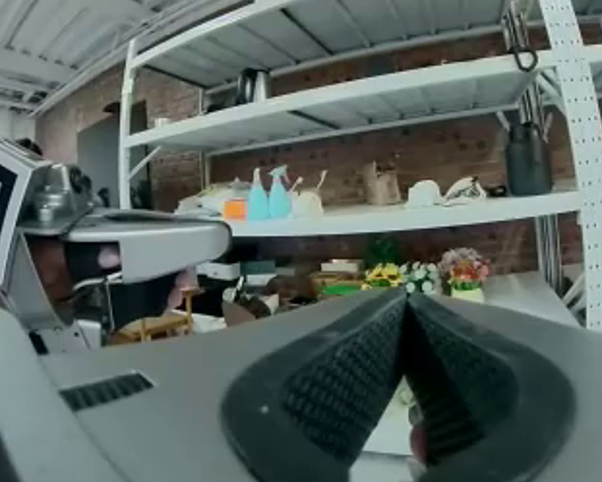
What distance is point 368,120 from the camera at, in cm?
133.3

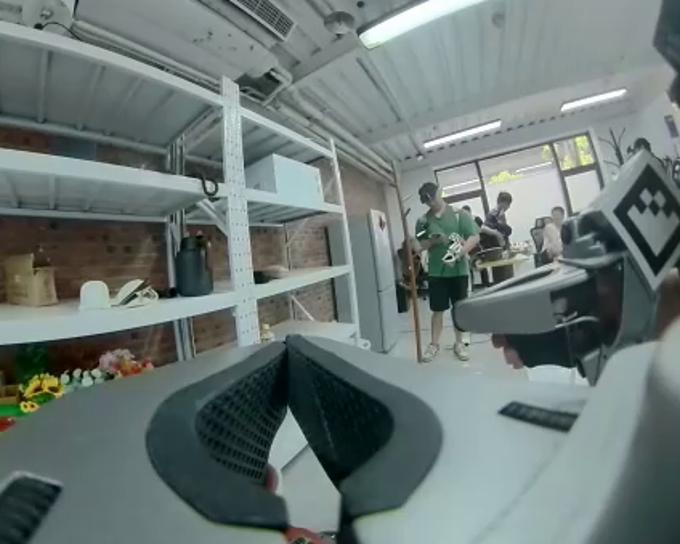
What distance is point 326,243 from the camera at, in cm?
279.4

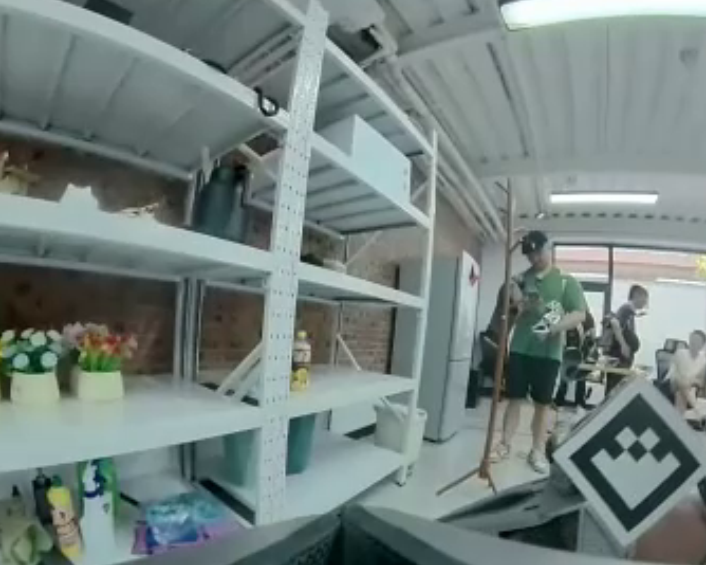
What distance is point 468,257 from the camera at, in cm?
252.4

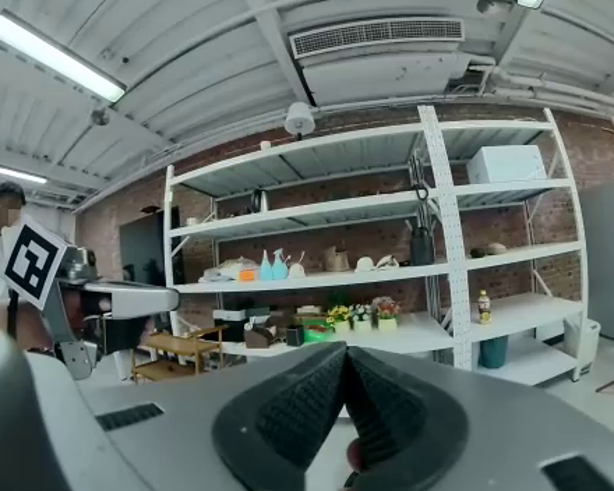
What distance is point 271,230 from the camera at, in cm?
191.2

